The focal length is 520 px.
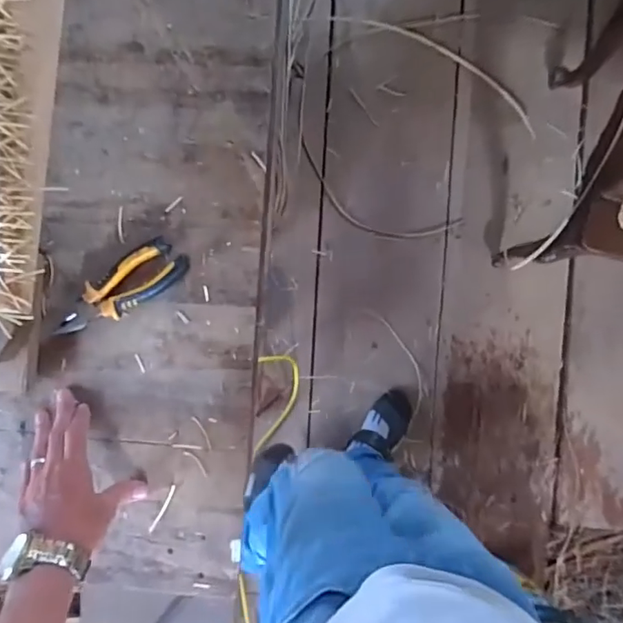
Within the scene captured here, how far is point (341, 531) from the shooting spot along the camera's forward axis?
0.638m

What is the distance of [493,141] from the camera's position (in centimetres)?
132.2

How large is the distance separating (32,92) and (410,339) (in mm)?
1076

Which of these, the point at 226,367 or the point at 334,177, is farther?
the point at 334,177

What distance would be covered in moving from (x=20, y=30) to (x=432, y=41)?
110.4 cm

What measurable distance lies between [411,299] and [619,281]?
506mm

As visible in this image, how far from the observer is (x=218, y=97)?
56.2cm

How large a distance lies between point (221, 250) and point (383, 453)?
90.7 centimetres

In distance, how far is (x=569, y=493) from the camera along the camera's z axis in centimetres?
142.3

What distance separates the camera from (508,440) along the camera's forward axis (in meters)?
1.396

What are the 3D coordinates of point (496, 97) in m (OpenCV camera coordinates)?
(0.437, -0.514, 1.298)

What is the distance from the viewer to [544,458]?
140.6 centimetres

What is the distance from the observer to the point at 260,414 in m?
1.298

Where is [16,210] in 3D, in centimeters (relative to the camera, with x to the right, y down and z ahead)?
(-26.3, -9.0, 44.1)

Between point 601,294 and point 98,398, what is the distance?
125.9 cm

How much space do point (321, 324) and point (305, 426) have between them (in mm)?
264

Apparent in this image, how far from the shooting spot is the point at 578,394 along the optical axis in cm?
141.3

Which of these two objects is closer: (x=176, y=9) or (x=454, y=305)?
(x=176, y=9)

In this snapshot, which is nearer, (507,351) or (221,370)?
(221,370)

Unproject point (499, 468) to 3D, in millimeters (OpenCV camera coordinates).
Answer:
(483, 410, 1394)

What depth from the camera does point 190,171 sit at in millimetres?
562
